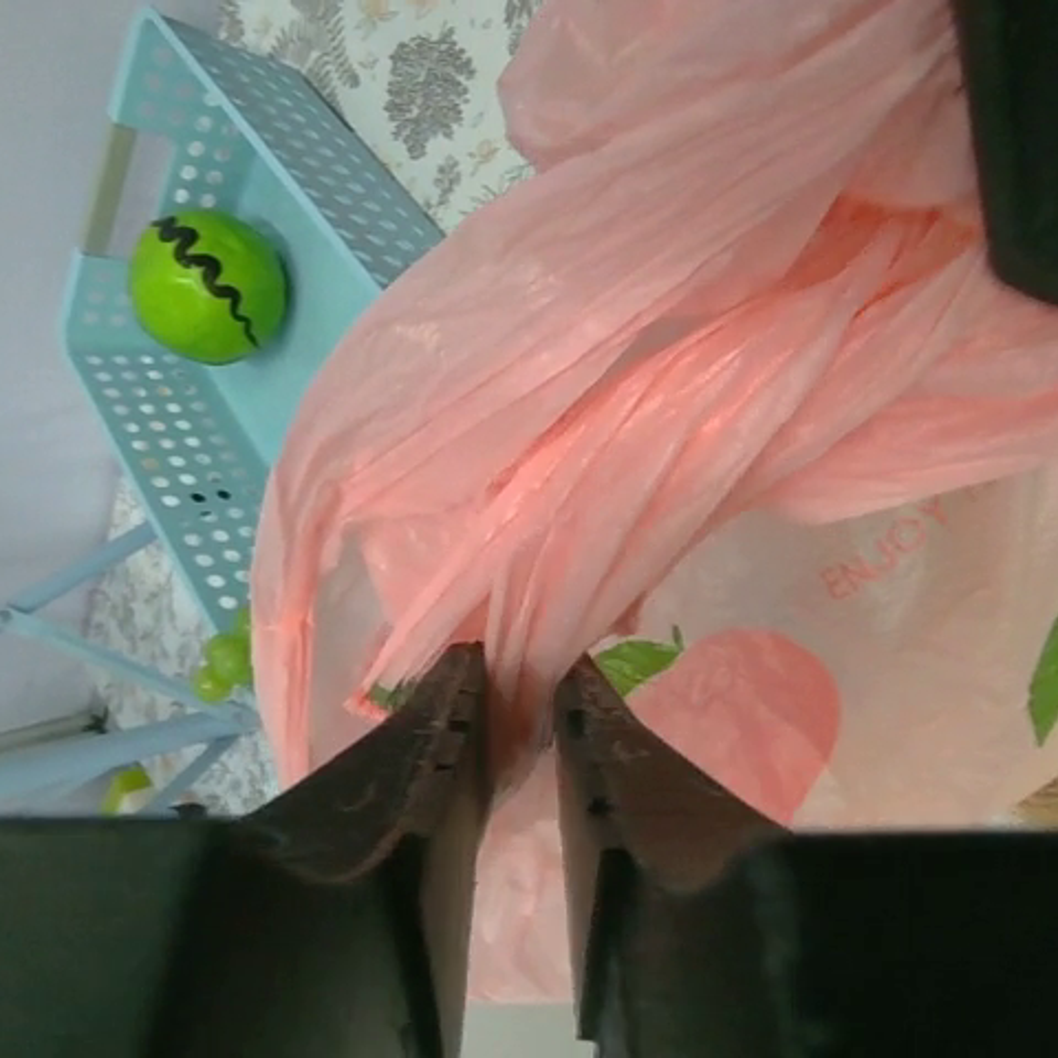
<question>What gripper opening do I need for the round green fruit seen at (208,285)? A rough figure will do.</question>
<answer>A grasp on the round green fruit seen at (208,285) requires a jaw opening of about 0.08 m.</answer>
<question>closer one? the round green fruit seen at (208,285) / the pink bag seen at (702,424)</question>
<answer>Comparing how far the round green fruit seen at (208,285) and the pink bag seen at (702,424) are from the camera, the nearer is the pink bag.</answer>
<question>How far are the pink bag seen at (702,424) and the round green fruit seen at (208,285) from each other? A rough figure will do.</question>
<answer>The 3D distance between the pink bag seen at (702,424) and the round green fruit seen at (208,285) comes to 0.42 m.</answer>
<question>How far from the camera would you say the blue basket seen at (325,225) is? A rough figure will do.</question>
<answer>The distance between the camera and the blue basket seen at (325,225) comes out to 0.37 m.</answer>
